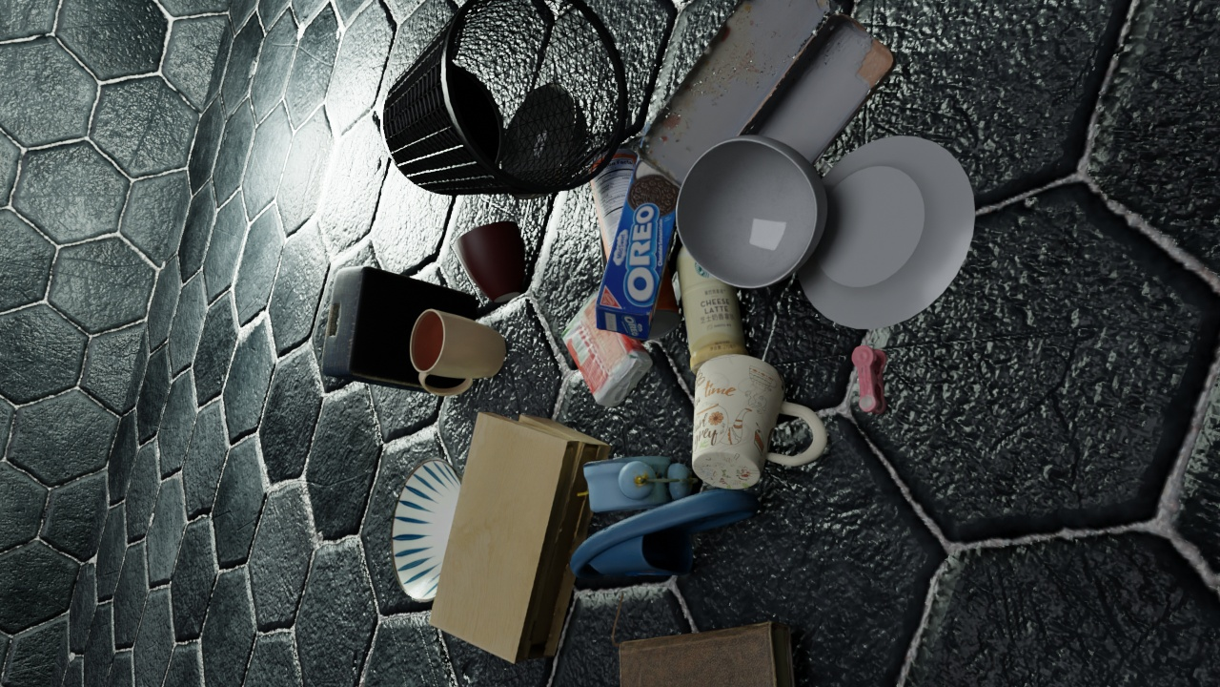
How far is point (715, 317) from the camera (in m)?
0.83
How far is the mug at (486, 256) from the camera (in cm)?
114.8
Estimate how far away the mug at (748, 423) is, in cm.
77.1
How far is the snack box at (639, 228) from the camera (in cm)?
89.0
